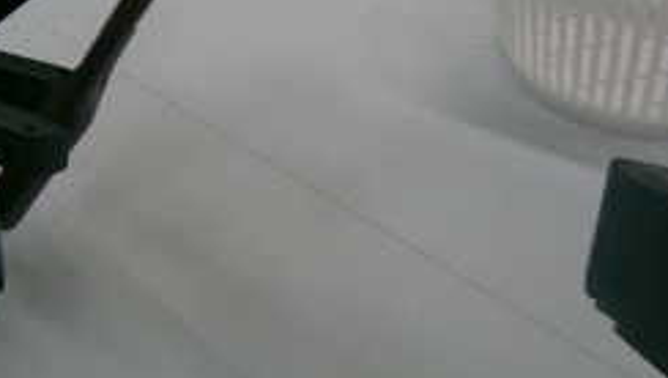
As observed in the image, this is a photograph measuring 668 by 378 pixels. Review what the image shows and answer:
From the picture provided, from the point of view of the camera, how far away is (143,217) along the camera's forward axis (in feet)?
1.04

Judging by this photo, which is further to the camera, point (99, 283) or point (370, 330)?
point (99, 283)

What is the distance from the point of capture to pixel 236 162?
1.070ft

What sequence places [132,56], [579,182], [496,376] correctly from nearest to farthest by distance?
[496,376] → [579,182] → [132,56]

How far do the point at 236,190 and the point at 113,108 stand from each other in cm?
12.7

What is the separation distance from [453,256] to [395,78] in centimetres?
11.2

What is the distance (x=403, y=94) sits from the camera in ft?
1.07

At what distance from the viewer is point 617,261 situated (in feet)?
0.31

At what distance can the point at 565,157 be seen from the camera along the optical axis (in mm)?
281

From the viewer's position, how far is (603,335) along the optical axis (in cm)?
23.7

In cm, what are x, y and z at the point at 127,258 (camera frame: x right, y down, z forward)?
(-10.9, 3.7, 30.5)

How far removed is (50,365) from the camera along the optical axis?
279mm

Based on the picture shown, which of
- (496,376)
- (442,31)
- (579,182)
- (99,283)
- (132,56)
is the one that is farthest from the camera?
(132,56)

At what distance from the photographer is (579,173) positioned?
27.5 cm

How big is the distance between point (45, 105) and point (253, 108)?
165 millimetres

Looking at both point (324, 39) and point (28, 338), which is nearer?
point (28, 338)

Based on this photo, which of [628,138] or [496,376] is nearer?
[496,376]

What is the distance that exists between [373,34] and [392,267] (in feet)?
0.50

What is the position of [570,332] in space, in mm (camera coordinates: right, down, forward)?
(85, 52, 239)

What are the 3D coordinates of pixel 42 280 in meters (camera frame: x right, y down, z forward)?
(-0.159, 0.051, 0.310)

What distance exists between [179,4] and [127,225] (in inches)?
7.67

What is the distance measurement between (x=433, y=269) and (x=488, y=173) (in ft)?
0.18

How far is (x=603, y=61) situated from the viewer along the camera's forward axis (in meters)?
0.26
